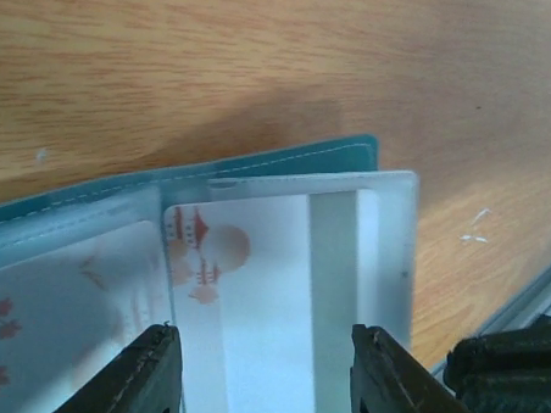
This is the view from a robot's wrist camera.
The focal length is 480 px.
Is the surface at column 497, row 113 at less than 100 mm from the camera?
No.
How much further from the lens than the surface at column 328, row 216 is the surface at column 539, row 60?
211 mm.
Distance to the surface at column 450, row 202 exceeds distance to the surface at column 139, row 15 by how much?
153 mm.
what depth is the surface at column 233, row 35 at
128 mm.
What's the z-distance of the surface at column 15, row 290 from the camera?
84 mm.
